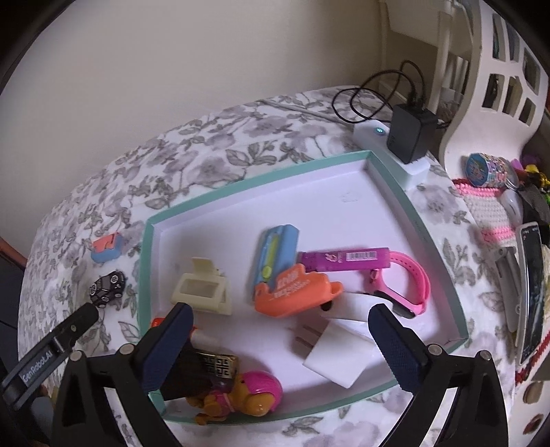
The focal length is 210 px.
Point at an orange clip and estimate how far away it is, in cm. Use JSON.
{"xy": [296, 295], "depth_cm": 14.2}
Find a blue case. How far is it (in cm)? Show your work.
Position in the image: (277, 251)
Endpoints: (269, 285), (284, 224)
Size in pixels = √((284 − 269)² + (285 − 224)²) = 63 px
Real size ≈ 5.6 cm
Distance = focal length × real size ÷ size in pixels = 210 × 5.6 ÷ 63 = 18.7 cm
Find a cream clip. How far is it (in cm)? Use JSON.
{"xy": [203, 292], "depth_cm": 17.9}
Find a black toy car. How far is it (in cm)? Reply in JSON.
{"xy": [107, 288], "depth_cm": 21.0}
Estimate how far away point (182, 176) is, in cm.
30.1
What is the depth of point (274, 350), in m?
0.170
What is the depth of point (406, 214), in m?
0.192
